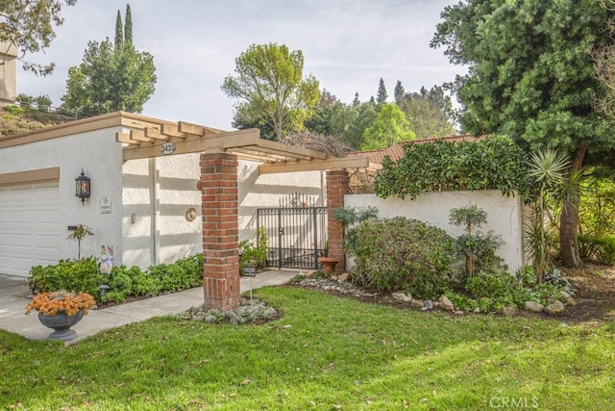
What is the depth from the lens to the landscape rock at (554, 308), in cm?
594.5
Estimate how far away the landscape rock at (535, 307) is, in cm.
606.6
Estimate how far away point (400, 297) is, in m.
6.793
